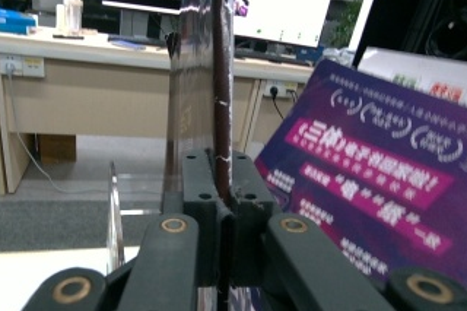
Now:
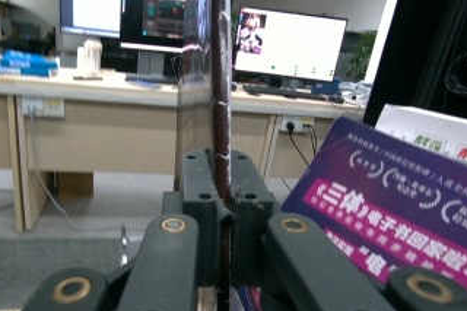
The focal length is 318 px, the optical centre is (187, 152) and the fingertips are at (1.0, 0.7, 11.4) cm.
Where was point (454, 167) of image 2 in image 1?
[425, 97]
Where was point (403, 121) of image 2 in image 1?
[382, 63]
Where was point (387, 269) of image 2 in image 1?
[359, 193]
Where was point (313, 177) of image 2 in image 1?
[295, 118]
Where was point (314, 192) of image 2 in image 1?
[296, 131]
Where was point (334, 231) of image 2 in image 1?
[314, 165]
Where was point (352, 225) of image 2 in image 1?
[330, 158]
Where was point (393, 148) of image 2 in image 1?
[371, 84]
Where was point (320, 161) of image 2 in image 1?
[303, 102]
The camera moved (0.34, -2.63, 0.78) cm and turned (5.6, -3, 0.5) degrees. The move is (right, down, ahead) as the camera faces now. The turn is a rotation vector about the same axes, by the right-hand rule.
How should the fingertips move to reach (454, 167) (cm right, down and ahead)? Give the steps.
In image 1: (425, 97)
Lens distortion: small
Corrected for the turn = (425, 97) rotated by (-5.6, 3, -0.5) degrees = (448, 125)
Parallax in y = 125 - 167 = -42 px
Pixels from centre = 125 - 152 = -27 px
Depth = (focal length * move down - pixels from centre * move ahead) / parallax = (318 * (-2.63) - (-27) * 0.78) / (-42) = (-836.34 - (-21.06)) / (-42) = -815.28 / (-42) = 19.4 cm
Right of the camera: about 16.5 cm
Down from the camera: about 0.9 cm
Offset = (right, down, depth) - fingertips = (16.5, 0.9, 19.4) - (1.0, 0.7, 11.4) = (15.5, 0.2, 8.0) cm
Between the fingers? no
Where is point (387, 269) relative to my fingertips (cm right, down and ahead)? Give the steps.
In image 1: (359, 193)
Lens distortion: small
Corrected for the turn = (359, 193) rotated by (-5.6, 3, -0.5) degrees = (385, 225)
Parallax in y = 225 - 269 = -44 px
Pixels from centre = 225 - 152 = 73 px
Depth = (focal length * move down - pixels from centre * move ahead) / parallax = (318 * (-2.63) - 73 * 0.78) / (-44) = (-836.34 - 56.94) / (-44) = -893.28 / (-44) = 20.3 cm
Right of the camera: about 12.9 cm
Down from the camera: about 7.6 cm
Offset = (right, down, depth) - fingertips = (12.9, 7.6, 20.3) - (1.0, 0.7, 11.4) = (11.9, 6.9, 8.9) cm
Between the fingers? no
